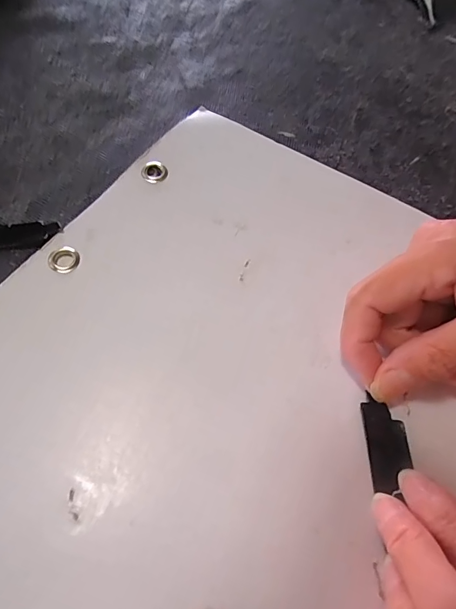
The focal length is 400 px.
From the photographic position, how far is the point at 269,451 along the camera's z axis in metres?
0.179

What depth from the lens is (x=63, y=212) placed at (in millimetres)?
236

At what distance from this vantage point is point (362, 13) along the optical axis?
1.204 ft

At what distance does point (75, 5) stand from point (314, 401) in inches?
15.53

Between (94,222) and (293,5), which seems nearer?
(94,222)

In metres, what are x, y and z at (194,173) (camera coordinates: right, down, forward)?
(-0.021, -0.082, 0.253)

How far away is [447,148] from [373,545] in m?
0.258

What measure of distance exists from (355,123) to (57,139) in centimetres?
20.7

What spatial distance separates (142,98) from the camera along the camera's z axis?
29.1cm

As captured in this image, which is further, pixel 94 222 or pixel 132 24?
pixel 132 24

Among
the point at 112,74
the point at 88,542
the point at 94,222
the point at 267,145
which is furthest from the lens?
the point at 112,74

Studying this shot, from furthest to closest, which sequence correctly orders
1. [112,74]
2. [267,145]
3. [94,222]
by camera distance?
[112,74]
[267,145]
[94,222]

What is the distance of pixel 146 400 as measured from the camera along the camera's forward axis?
18.6 centimetres

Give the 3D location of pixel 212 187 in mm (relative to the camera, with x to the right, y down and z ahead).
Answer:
(-10, -72, 249)

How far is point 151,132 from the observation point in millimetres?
272

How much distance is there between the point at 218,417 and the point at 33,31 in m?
0.351

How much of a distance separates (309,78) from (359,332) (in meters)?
0.231

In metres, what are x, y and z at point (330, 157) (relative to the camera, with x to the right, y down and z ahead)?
(0.070, -0.099, 0.273)

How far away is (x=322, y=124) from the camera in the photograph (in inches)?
11.36

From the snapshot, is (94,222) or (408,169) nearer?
(94,222)

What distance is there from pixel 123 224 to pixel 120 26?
0.220m

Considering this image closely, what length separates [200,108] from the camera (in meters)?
0.288

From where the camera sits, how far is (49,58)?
312mm
